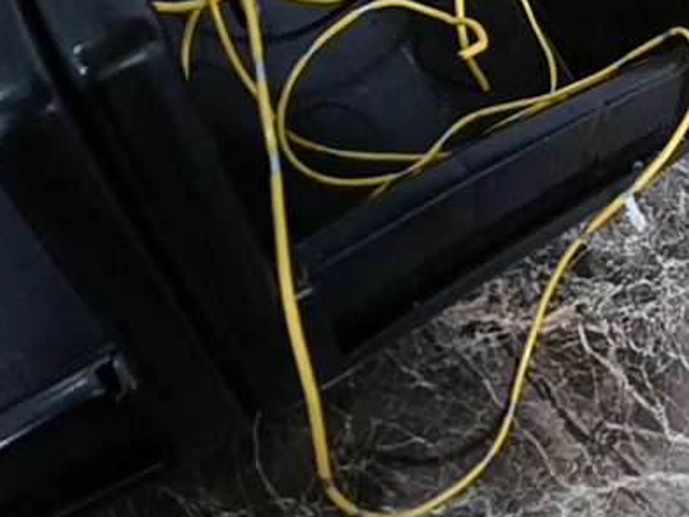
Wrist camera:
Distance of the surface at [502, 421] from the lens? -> approximately 131mm
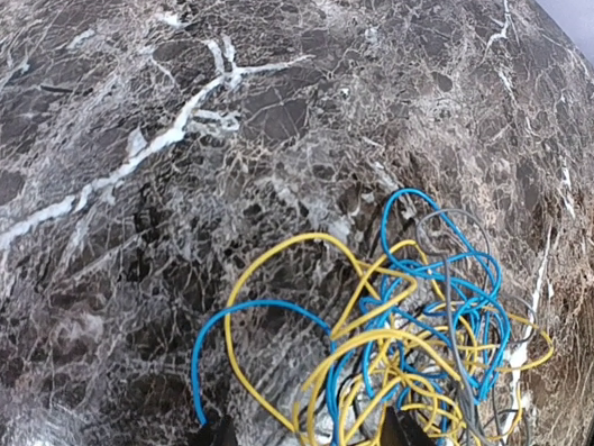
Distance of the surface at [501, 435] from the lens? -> approximately 169mm
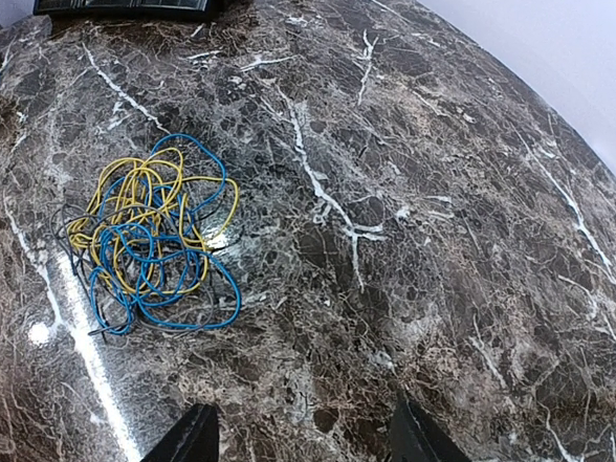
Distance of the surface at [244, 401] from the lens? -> approximately 205mm
